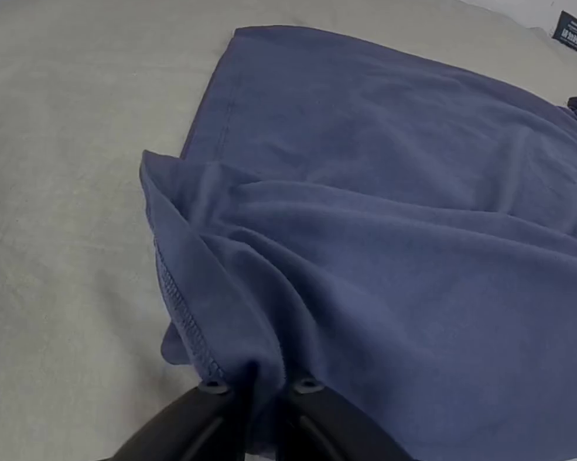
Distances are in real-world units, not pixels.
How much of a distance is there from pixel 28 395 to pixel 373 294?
0.510 feet

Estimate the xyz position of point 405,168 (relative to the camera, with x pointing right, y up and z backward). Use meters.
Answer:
(0.071, 0.037, -0.193)

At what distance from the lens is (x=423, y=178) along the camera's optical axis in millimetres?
190

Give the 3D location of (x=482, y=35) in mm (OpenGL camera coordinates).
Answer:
(355, 338, -465)

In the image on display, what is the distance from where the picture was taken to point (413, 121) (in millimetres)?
230

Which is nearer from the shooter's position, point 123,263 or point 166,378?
point 166,378

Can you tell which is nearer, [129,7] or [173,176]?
[173,176]

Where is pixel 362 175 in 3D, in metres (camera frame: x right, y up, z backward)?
(0.042, 0.031, -0.185)

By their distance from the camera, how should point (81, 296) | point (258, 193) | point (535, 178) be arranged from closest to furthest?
point (81, 296) → point (258, 193) → point (535, 178)

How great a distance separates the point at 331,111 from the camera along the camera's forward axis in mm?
223

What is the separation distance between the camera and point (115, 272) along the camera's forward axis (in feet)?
0.456

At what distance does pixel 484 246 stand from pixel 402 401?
3.65 inches

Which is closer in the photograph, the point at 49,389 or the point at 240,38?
the point at 49,389

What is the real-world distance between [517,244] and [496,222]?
0.018 m

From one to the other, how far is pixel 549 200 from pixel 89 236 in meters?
0.302

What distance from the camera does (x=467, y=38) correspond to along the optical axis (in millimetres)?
423

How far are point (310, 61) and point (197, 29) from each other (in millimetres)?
133

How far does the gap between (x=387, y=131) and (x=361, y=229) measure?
0.308ft

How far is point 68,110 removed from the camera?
201mm

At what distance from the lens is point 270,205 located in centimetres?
15.7

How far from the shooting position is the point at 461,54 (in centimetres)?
36.2

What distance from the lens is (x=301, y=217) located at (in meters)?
0.156

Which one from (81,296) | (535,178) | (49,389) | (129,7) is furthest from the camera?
(129,7)
